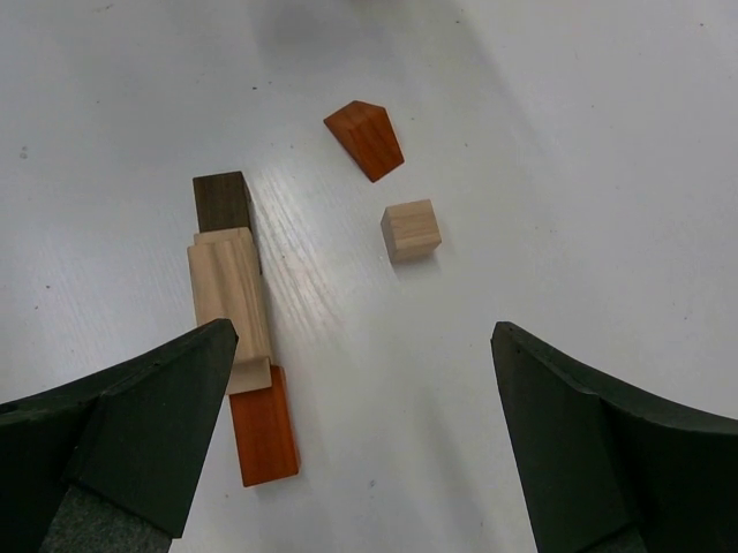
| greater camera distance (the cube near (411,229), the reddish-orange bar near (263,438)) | the cube |
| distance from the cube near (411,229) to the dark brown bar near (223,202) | 11.4 centimeters |
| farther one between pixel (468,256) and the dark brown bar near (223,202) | pixel (468,256) |
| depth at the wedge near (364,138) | 29.7 centimeters |
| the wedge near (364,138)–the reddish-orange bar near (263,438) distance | 19.3 centimeters |
